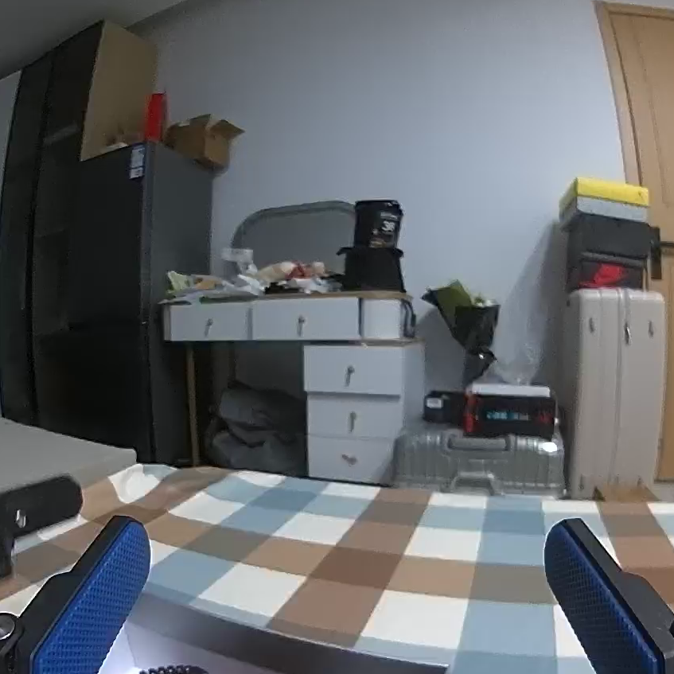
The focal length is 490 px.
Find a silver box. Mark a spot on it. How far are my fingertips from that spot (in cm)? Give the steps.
Where the fingertips would meet: at (354, 515), depth ≈ 12.9 cm
Silver box: at (435, 457), depth ≈ 127.5 cm
Forward = object depth − fingertip depth = 127.5 − 12.9 = 114.6 cm
Right of the fingertips ≈ 22.4 cm
Down from the fingertips ≈ 16.8 cm
Distance = √(forward² + right² + down²) = √(114.6² + 22.4² + 16.8²) = 118.0 cm
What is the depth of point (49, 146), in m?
2.00
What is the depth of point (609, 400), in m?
1.28
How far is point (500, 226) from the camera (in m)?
1.79
